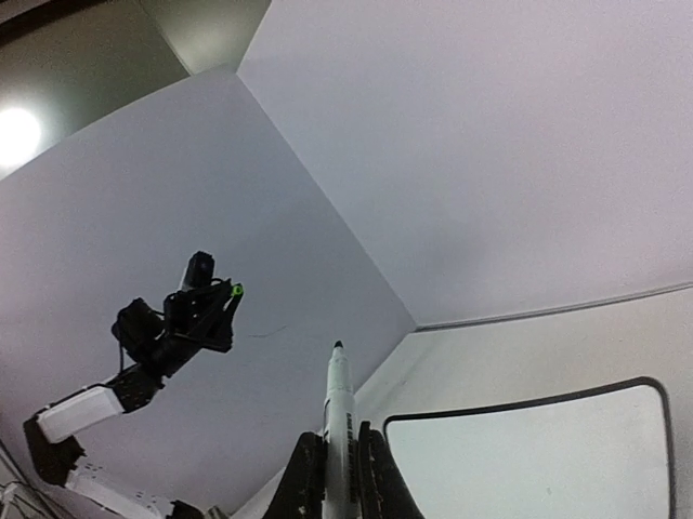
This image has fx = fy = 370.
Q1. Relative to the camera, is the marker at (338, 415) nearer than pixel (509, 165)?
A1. Yes.

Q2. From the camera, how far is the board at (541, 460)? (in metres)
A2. Estimated at 0.255 m.

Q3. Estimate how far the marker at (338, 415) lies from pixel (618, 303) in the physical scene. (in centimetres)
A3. Just about 66.4 cm.

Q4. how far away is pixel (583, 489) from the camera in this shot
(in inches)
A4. I'd say 8.7 in.

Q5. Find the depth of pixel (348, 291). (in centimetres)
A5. 101.2 cm or so.

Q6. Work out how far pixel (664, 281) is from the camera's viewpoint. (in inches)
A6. It's roughly 19.0 in from the lens.

